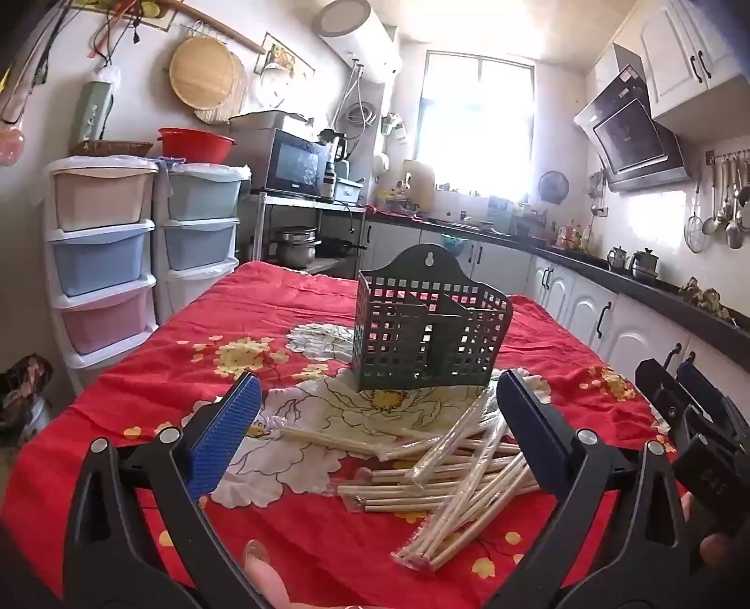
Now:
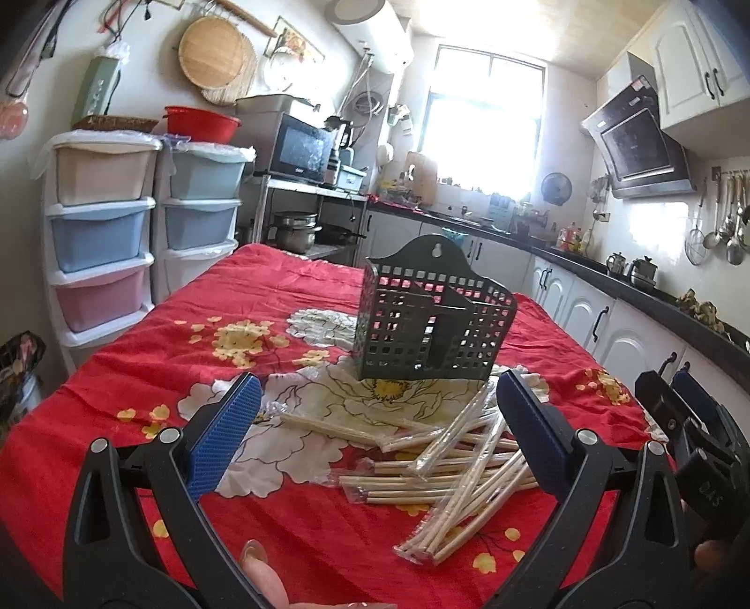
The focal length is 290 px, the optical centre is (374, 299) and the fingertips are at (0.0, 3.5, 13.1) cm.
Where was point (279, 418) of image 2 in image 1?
[279, 432]
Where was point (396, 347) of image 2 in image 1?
[394, 358]
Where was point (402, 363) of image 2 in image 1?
[400, 373]
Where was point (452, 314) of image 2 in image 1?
[447, 321]
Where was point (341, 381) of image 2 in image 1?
[340, 393]
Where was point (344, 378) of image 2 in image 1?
[342, 390]
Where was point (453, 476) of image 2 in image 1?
[452, 482]
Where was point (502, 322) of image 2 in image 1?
[498, 327]
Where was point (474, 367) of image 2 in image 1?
[473, 373]
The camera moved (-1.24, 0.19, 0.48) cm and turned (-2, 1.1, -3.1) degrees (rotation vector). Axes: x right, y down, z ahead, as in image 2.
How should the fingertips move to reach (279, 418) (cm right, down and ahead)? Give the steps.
In image 1: (279, 432)
Lens distortion: too large to triangulate
Depth by eye: about 22.4 cm
Right of the camera: about -8.2 cm
Down from the camera: about 10.3 cm
Offset = (right, down, depth) - fingertips = (-8.2, 10.3, 22.4) - (0.0, 3.5, 13.1) = (-8.2, 6.8, 9.3) cm
If I closed now, would that point be between the fingertips? no
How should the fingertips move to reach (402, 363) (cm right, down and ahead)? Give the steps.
In image 1: (400, 373)
Lens distortion: small
Without the rotation = (400, 373) rotated by (2, -1.1, 3.1) degrees = (390, 363)
Shift in x = 390 - 402 = -12 px
Pixels from centre = 390 - 374 = 16 px
Depth = (focal length * move right - pixels from centre * move ahead) / shift = (290 * (-1.24) - 16 * 0.48) / (-12) = (-359.6 - 7.68) / (-12) = -367.28 / (-12) = 30.6 cm
Right of the camera: about 3.0 cm
Down from the camera: about 7.0 cm
Offset = (right, down, depth) - fingertips = (3.0, 7.0, 30.6) - (0.0, 3.5, 13.1) = (3.0, 3.5, 17.5) cm
If I closed now, would that point be between the fingertips? no
